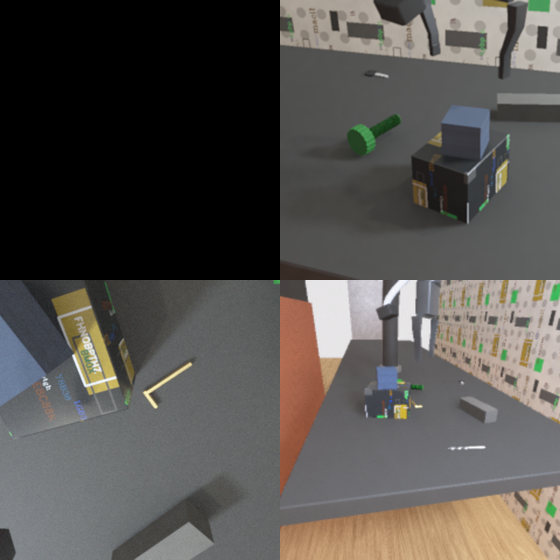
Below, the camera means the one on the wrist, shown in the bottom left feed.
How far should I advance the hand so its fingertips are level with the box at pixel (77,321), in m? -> around 0.057 m
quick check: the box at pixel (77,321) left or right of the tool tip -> left
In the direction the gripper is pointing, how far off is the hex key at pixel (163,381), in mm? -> around 116 mm
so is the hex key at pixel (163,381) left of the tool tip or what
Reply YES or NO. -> NO
